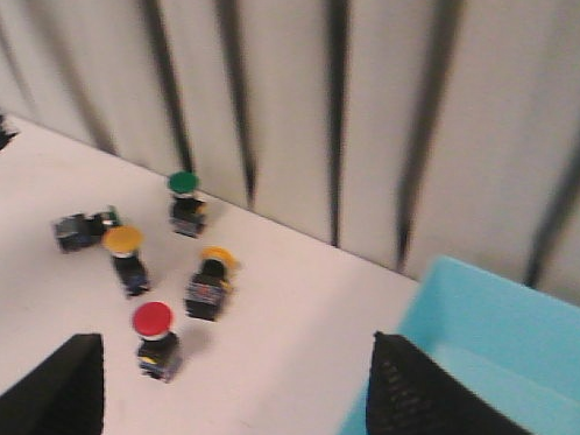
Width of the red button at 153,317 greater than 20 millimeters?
yes
